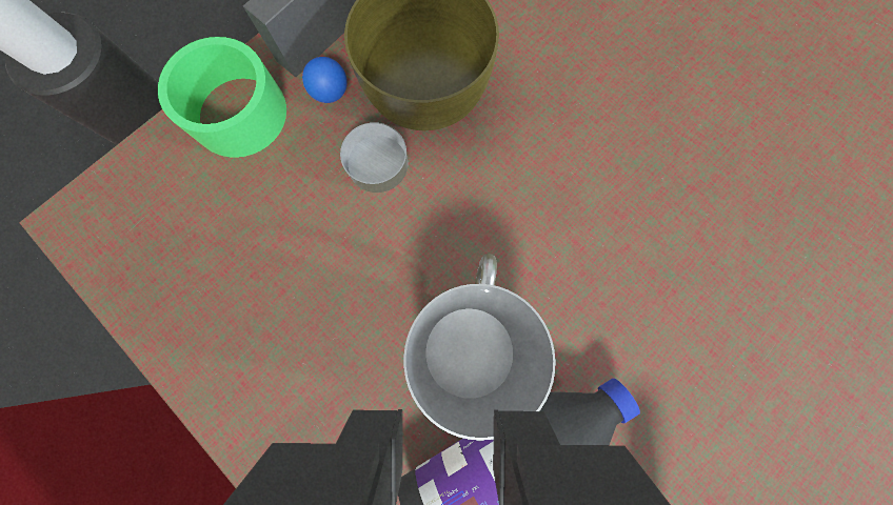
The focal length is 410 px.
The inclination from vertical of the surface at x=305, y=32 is 0°.
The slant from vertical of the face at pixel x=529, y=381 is 3°.
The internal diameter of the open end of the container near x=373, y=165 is 2 inches.
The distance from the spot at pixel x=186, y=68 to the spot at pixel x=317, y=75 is 5 inches.
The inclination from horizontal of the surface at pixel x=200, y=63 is 90°.
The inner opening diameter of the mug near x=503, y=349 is 3 inches.
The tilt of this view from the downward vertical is 12°.
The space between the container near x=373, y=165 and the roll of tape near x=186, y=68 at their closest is 3 inches.
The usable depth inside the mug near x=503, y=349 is 4 inches.
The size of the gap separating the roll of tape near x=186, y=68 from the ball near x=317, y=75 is 1 inch.
